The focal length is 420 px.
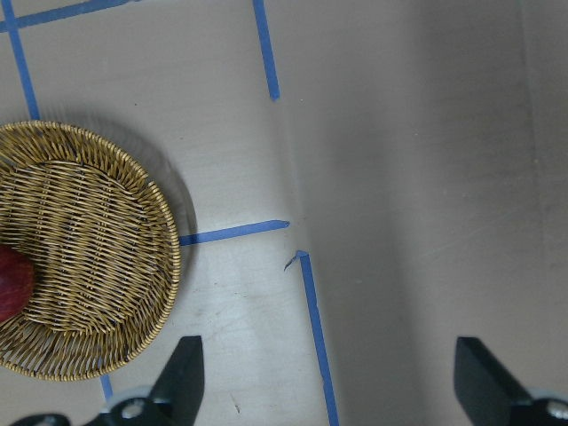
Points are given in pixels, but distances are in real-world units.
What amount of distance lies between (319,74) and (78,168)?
0.251 metres

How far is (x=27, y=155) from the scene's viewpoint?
0.397 meters

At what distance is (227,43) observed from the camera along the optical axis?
390 millimetres

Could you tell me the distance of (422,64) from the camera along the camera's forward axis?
388mm

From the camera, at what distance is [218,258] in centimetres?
42.2

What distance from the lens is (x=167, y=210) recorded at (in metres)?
0.377

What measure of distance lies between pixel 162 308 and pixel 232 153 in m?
0.162

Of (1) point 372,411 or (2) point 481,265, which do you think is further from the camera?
(1) point 372,411

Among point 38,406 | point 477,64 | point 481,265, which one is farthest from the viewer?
point 481,265

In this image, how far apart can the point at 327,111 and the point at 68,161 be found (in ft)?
0.838

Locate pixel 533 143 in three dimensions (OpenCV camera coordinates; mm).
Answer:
(232, -67, 395)

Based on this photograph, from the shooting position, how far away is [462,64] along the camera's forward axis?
386 mm

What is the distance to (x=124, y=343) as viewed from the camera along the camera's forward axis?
0.412 metres

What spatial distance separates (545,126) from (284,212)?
0.860ft

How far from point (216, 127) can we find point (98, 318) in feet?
0.764

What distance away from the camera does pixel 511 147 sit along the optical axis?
39.7cm

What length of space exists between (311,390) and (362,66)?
1.093 ft

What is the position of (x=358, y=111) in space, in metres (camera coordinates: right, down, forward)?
(0.064, -0.097, 0.396)

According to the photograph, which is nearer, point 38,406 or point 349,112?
point 38,406

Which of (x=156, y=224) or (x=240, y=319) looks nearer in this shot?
(x=156, y=224)

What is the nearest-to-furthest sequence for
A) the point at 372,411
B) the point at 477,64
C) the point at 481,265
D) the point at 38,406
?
the point at 38,406
the point at 477,64
the point at 481,265
the point at 372,411

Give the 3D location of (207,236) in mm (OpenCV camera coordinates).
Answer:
(-85, 24, 418)

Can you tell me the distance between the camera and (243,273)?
42.4cm
